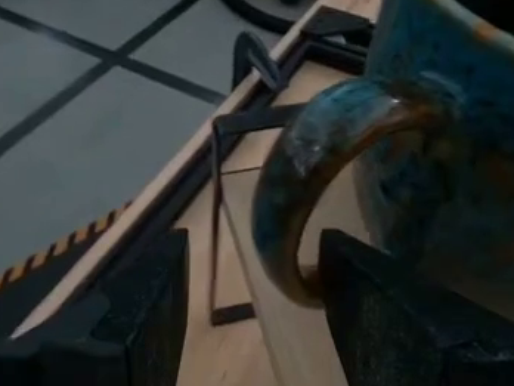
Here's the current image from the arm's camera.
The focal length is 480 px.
Operator: After swapping the dark mug @ column 508, row 122 with the handle @ column 365, row 108, is the dark mug @ column 508, row 122 on the right or left side of the handle @ column 365, row 108, as seen by the camera?
Robot: Left.
Operator: To tow the dark mug @ column 508, row 122 over to the handle @ column 365, row 108, which way should the robot drag it, right or left?
Robot: Left.
